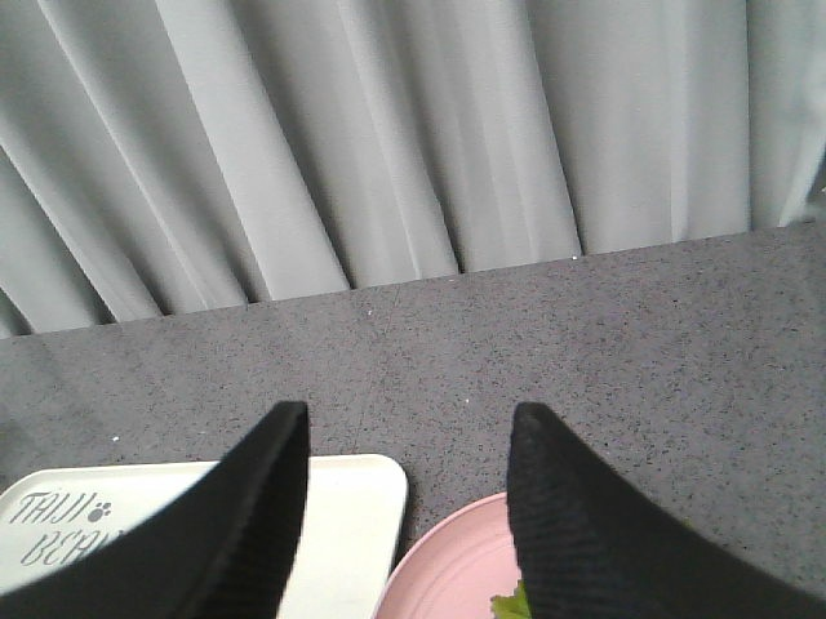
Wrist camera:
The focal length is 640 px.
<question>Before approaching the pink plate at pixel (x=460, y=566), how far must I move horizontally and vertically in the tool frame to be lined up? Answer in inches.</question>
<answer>The alignment correction needed for the pink plate at pixel (x=460, y=566) in the gripper's own frame is 1in to the right and 9in down.</answer>
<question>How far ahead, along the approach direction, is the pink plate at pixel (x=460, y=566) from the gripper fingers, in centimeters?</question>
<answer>Still 20cm.</answer>
